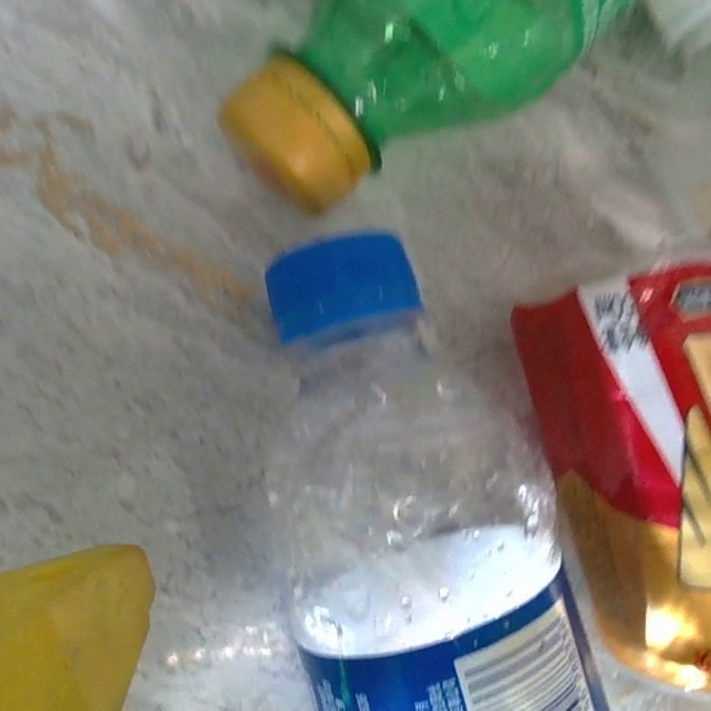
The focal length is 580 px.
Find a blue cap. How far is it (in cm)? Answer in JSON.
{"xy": [342, 280], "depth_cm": 10.9}
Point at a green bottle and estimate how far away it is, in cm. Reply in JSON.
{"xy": [382, 70], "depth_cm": 11.4}
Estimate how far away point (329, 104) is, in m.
0.11
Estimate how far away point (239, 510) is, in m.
0.13
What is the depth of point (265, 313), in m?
0.14
